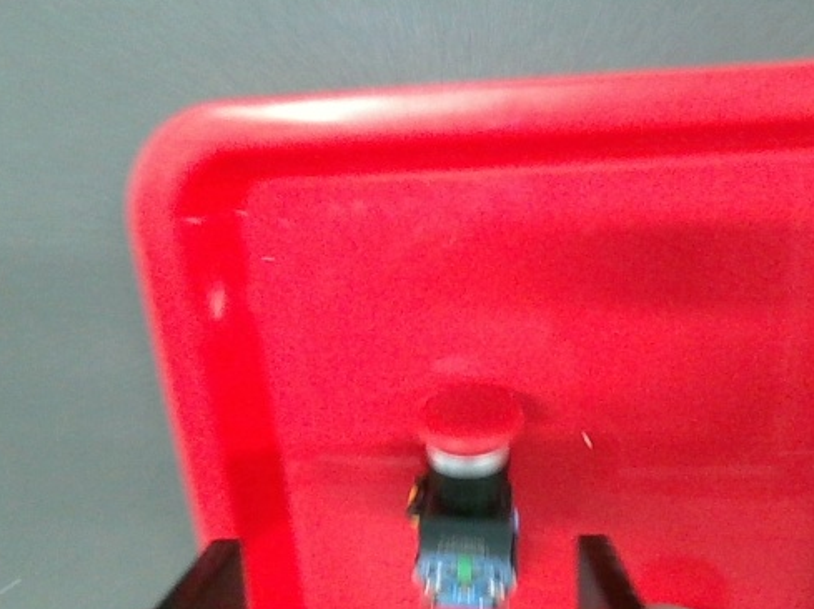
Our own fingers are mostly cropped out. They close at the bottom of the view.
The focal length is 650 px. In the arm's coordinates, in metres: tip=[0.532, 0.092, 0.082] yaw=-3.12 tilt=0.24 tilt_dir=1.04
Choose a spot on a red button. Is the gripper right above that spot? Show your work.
Red button: at (471, 418)
Where the gripper would land: (443, 476)
Gap right in the picture ≈ 0.008 m
Gap up in the picture ≈ 0.015 m
Picture right, in the arm's axes = (cos(yaw), sin(yaw)) = (cos(-3.12), sin(-3.12)) = (-1.000, -0.022)
Picture up, in the arm's axes = (-sin(yaw), cos(yaw)) = (0.022, -1.000)
Move = gap right · picture right + gap up · picture up = 0.008 · (-1.000, -0.022) + 0.015 · (0.022, -1.000) = (-0.008, -0.015) m
New position = tip + move = (0.532, 0.092) + (-0.008, -0.015) = (0.524, 0.077) m
Distance to move = √((-0.008)² + (-0.015)²) = 0.017 m
Lined up (within 0.02 m)? 0.017 < 0.02, so yes
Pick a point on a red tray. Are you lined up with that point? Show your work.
Red tray: at (711, 268)
Where the gripper would land: (443, 476)
Gap right in the picture ≈ 0.087 m
Gap up in the picture ≈ 0.067 m
Picture right, in the arm's axes = (cos(yaw), sin(yaw)) = (cos(-3.12), sin(-3.12)) = (-1.000, -0.022)
Picture up, in the arm's axes = (-sin(yaw), cos(yaw)) = (0.022, -1.000)
Move = gap right · picture right + gap up · picture up = 0.087 · (-1.000, -0.022) + 0.067 · (0.022, -1.000) = (-0.086, -0.069) m
New position = tip + move = (0.532, 0.092) + (-0.086, -0.069) = (0.446, 0.023) m
Distance to move = √((-0.086)² + (-0.069)²) = 0.110 m
Lined up (within 0.02 m)? 0.110 ≥ 0.02, so no
